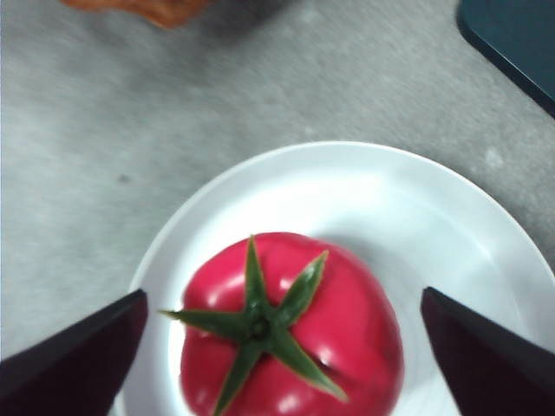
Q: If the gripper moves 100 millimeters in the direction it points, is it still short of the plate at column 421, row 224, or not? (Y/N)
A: N
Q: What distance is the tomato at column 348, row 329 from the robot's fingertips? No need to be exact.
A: 20 millimeters
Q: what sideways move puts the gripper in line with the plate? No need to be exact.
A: 61 millimeters to the right
